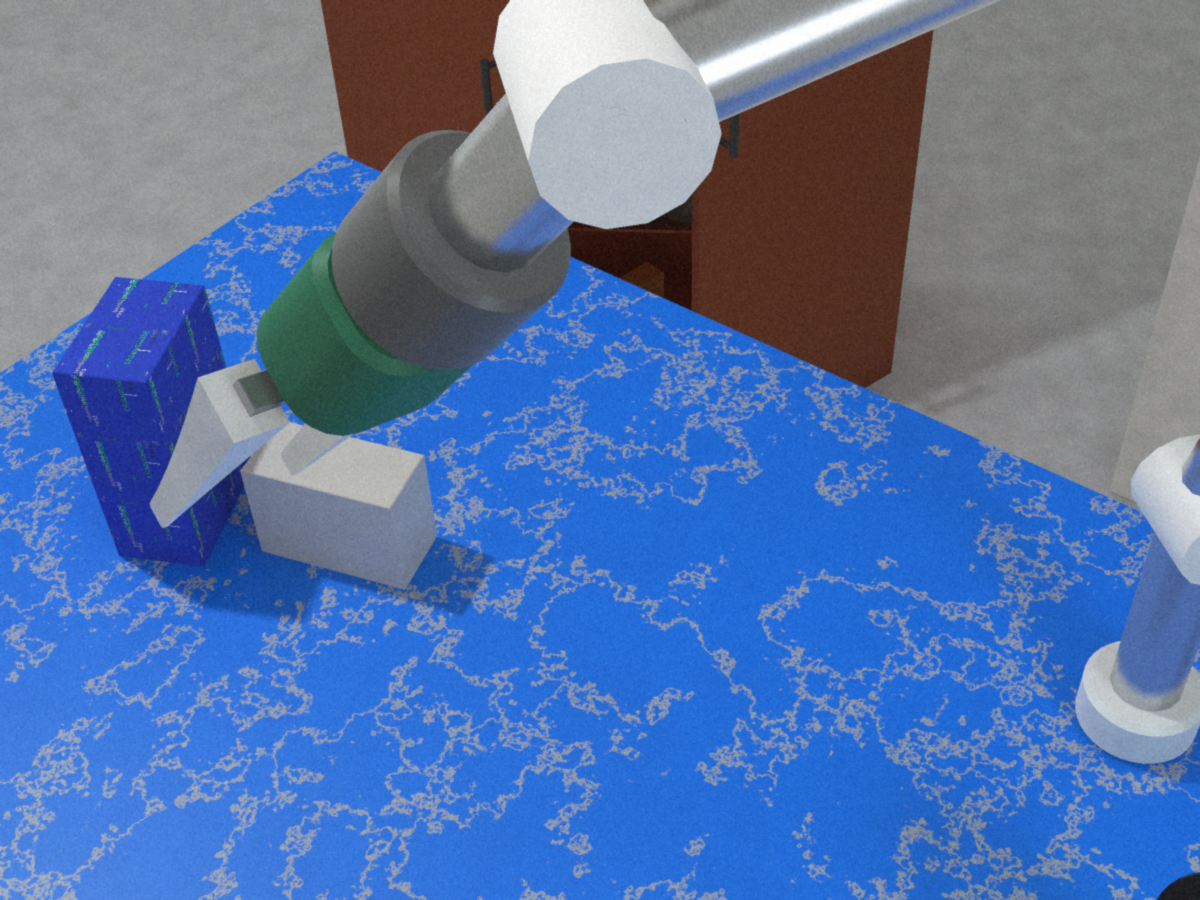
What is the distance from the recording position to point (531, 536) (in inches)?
43.11

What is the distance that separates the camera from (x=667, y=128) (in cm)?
43.7

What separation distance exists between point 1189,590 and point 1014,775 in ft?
0.54

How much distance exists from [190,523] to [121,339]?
13.4 cm

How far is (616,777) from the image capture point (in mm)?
952

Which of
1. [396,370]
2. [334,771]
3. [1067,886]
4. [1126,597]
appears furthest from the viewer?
[1126,597]

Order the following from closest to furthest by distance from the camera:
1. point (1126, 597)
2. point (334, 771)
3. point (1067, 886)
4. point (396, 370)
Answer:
point (396, 370)
point (1067, 886)
point (334, 771)
point (1126, 597)

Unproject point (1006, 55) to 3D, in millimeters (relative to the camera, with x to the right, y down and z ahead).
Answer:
(824, -800, 3225)

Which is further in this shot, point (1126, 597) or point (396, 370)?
point (1126, 597)

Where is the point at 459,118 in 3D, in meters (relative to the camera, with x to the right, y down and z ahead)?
(-0.183, -0.432, 2.073)

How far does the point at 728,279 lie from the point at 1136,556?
1.14 metres

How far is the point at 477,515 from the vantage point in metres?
1.11

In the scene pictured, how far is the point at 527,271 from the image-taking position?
1.677 ft

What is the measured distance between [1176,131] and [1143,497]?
2.39 m

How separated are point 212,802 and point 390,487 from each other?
22.2 cm

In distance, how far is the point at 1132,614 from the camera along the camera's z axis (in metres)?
0.90

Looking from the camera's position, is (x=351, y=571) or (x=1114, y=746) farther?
(x=351, y=571)

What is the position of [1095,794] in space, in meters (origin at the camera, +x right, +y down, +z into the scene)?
(0.290, 0.202, 0.932)

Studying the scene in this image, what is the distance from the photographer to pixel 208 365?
3.458 feet

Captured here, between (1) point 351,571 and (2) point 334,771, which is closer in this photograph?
(2) point 334,771

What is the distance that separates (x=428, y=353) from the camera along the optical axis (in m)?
0.52

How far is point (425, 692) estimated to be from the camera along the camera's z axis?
1.00m

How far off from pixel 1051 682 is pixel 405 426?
49.2 centimetres
